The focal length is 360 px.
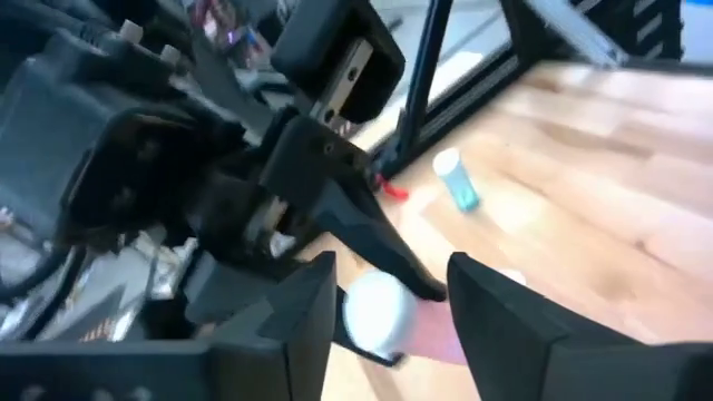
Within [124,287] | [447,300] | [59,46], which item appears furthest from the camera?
[124,287]

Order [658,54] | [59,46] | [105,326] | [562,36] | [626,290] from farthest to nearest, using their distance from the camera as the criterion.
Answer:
[105,326]
[658,54]
[562,36]
[626,290]
[59,46]

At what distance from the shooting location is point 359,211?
135 millimetres

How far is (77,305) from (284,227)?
395.0 centimetres

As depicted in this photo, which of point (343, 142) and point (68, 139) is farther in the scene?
point (343, 142)

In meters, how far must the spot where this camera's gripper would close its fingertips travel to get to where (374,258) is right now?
0.016

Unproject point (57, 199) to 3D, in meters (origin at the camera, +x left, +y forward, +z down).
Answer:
(0.083, 0.098, -0.001)

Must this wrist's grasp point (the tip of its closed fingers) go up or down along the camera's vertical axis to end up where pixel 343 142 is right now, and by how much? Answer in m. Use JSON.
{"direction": "up", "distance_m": 0.043}

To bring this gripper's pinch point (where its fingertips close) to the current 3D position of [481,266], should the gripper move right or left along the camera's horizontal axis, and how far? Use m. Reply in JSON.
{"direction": "right", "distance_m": 0.021}

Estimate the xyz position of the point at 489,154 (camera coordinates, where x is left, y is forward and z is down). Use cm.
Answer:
(-14.7, 40.8, -5.6)

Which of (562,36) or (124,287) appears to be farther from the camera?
(124,287)

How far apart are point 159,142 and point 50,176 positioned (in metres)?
0.031

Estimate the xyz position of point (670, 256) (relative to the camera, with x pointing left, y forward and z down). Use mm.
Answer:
(-209, 240, 36)

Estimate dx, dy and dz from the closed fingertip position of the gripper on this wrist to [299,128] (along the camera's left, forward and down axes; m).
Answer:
(0.031, 0.015, -0.045)

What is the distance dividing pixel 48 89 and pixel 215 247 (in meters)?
0.073

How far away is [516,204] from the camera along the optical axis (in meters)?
0.339

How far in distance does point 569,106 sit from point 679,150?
0.125m

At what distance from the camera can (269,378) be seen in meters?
0.051

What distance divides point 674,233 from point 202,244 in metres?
0.300

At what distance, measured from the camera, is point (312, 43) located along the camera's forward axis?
125 millimetres

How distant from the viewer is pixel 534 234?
0.307 meters

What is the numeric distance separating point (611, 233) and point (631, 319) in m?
0.070

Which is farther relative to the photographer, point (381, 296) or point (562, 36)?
point (562, 36)

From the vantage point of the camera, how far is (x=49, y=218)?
0.324 feet

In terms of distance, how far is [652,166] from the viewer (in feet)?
0.958

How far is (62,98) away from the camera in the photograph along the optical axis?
3.79 inches

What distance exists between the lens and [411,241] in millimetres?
378
